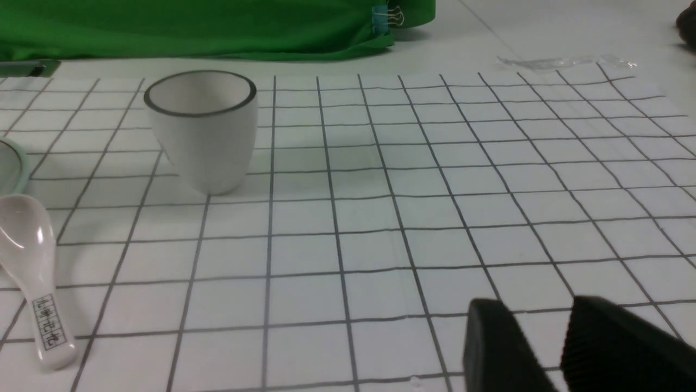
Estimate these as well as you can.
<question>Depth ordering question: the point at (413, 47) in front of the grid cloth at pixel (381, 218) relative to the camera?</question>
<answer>no</answer>
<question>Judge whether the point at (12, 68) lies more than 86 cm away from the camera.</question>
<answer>no</answer>
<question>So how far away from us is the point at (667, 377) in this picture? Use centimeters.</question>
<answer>The depth is 8.0 cm.</answer>
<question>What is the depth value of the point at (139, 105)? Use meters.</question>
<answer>I'd say 0.502 m.</answer>
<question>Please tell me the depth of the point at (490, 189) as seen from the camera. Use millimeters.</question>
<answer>407 mm or so.</answer>
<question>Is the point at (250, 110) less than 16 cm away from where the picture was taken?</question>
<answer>no</answer>
